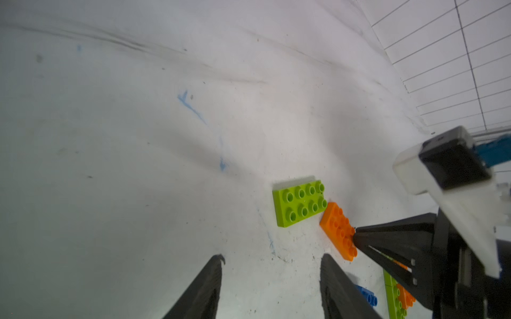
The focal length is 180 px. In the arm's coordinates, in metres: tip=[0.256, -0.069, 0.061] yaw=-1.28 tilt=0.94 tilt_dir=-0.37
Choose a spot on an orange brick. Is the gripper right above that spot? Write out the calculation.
Orange brick: at (334, 223)
Going straight down, the gripper lands at: (220, 245)
Error right in the image ≈ 0.135 m
Error up in the image ≈ 0.007 m
Image right, in the arm's axes = (cos(yaw), sin(yaw)) = (cos(-1.28), sin(-1.28)) = (0.287, -0.958)
Image up, in the arm's axes = (-sin(yaw), cos(yaw)) = (0.958, 0.287)
Move = error right × image right + error up × image up = 0.135 × (0.287, -0.958) + 0.007 × (0.958, 0.287) = (0.045, -0.127) m
Goal = tip + move = (0.256, -0.069) + (0.045, -0.127) = (0.301, -0.196) m
Length of the move = √(0.045² + (-0.127)²) = 0.135 m
Lined up (within 0.02 m)? 0.135 ≥ 0.02, so no
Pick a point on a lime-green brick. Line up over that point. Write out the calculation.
Lime-green brick: at (300, 201)
Going straight down, the gripper lands at: (220, 245)
Error right in the image ≈ 0.078 m
Error up in the image ≈ 0.030 m
Image right, in the arm's axes = (cos(yaw), sin(yaw)) = (cos(-1.28), sin(-1.28)) = (0.287, -0.958)
Image up, in the arm's axes = (-sin(yaw), cos(yaw)) = (0.958, 0.287)
Move = error right × image right + error up × image up = 0.078 × (0.287, -0.958) + 0.030 × (0.958, 0.287) = (0.051, -0.066) m
Goal = tip + move = (0.256, -0.069) + (0.051, -0.066) = (0.307, -0.135) m
Length of the move = √(0.051² + (-0.066)²) = 0.083 m
Lined up before moving (within 0.02 m)? 0.083 ≥ 0.02, so no
